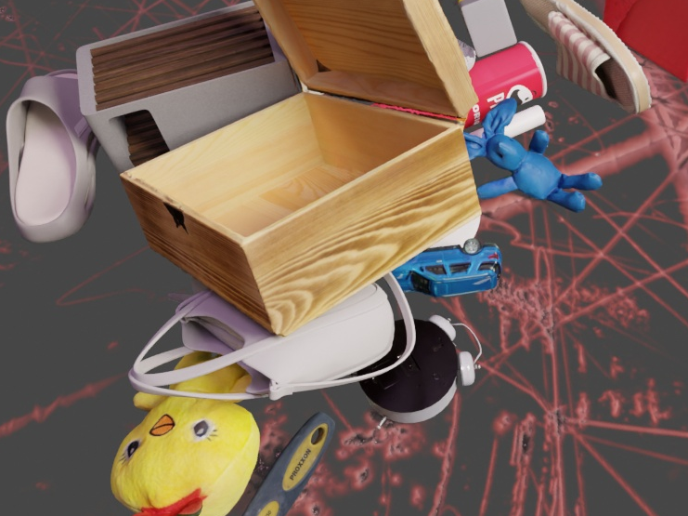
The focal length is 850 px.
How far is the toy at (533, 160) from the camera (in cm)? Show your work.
Edges: (483, 120), (582, 211)
Actual size parallel to the image plane ~ 14.4 cm
Size in pixels = sqrt((582 - 483)**2 + (211 - 120)**2) = 134 px
Depth = focal length * actual size / size in pixels = 850 * 14.4 / 134 = 91.3 cm
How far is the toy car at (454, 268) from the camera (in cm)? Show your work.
Edges: (394, 277), (501, 255)
Actual size parallel to the image plane ~ 11.0 cm
Size in pixels = sqrt((501 - 394)**2 + (277 - 255)**2) = 109 px
Depth = focal length * actual size / size in pixels = 850 * 11.0 / 109 = 85.8 cm
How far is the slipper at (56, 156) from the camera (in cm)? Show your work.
Edges: (47, 74), (58, 240)
Actual size parallel to the image plane ~ 19.5 cm
Size in pixels = sqrt((58 - 47)**2 + (240 - 74)**2) = 166 px
Depth = focal length * actual size / size in pixels = 850 * 19.5 / 166 = 99.8 cm
